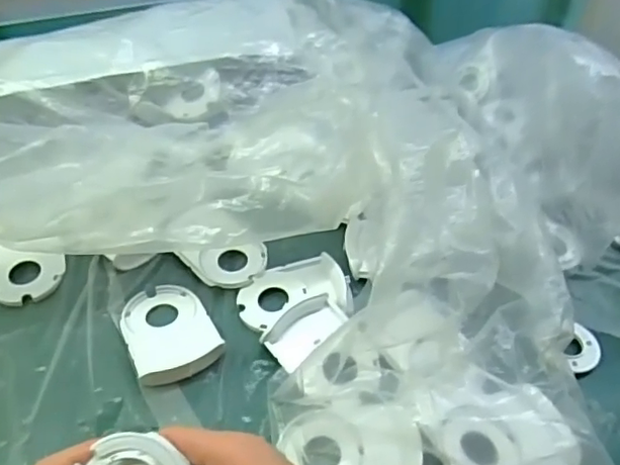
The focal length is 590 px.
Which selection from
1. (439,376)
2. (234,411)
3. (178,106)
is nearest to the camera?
(439,376)

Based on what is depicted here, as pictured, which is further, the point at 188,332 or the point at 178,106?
the point at 178,106

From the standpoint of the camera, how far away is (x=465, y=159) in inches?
15.37

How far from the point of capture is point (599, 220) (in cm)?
44.8

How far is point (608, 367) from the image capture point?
0.40m

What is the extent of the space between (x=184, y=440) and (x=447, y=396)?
142 mm

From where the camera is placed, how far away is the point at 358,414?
0.37 metres

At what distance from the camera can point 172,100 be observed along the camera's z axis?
549mm

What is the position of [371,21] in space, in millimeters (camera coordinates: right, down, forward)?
(69, -236, 648)

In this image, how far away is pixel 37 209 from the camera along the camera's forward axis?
38.5 cm

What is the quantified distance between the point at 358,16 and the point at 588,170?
1.042 feet

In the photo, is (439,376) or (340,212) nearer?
(439,376)

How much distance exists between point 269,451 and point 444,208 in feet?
0.61

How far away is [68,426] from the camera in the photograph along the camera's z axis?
37.1 centimetres

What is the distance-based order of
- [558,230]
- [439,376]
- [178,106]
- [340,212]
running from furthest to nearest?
[178,106] → [558,230] → [340,212] → [439,376]

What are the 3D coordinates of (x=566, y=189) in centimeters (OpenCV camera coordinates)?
(20.8, -3.5, 47.3)

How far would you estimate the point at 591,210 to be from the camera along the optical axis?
1.489ft

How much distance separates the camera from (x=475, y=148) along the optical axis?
510 millimetres

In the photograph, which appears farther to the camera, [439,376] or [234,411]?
[234,411]

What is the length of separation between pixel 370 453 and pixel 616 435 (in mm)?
162

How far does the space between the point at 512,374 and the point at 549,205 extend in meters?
0.18

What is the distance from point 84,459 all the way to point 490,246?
0.27 metres

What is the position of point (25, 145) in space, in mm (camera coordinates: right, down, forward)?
(-187, -58, 386)
